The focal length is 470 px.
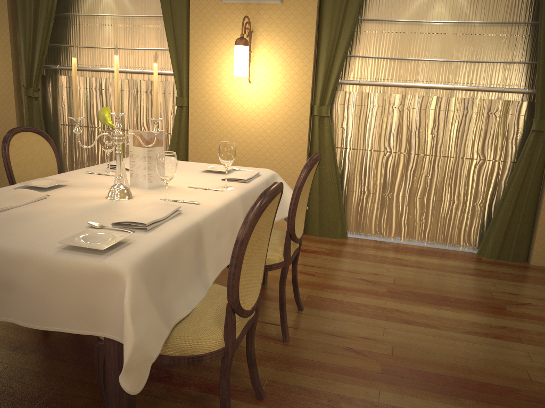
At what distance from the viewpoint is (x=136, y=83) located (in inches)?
175

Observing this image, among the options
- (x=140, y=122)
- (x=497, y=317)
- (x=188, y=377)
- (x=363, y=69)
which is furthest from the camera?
(x=140, y=122)

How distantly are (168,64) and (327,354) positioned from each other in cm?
314

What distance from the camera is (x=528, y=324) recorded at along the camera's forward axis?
108 inches

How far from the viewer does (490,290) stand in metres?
3.20

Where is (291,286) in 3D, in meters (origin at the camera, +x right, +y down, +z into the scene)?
(0.12, 0.54, 3.09)

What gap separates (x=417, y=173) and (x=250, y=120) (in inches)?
58.5

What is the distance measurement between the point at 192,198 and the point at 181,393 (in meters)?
0.83

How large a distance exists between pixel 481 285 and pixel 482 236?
0.80 meters

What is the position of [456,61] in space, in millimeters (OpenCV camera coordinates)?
(1444, -1118, 3707)

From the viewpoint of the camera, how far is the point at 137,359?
1.27 meters

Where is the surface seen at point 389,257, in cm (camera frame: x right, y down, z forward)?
(93, 42, 373)

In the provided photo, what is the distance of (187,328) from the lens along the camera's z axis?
5.13 feet

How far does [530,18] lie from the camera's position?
3.56 metres

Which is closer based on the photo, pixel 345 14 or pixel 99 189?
pixel 99 189

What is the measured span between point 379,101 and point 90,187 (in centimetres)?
256

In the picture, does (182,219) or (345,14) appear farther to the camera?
(345,14)

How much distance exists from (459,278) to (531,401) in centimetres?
139

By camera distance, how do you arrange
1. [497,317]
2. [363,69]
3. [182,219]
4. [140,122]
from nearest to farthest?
[182,219] < [497,317] < [363,69] < [140,122]

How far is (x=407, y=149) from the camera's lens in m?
3.96

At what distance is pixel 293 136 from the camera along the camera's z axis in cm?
399

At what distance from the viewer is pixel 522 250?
376cm

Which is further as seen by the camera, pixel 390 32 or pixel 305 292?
pixel 390 32
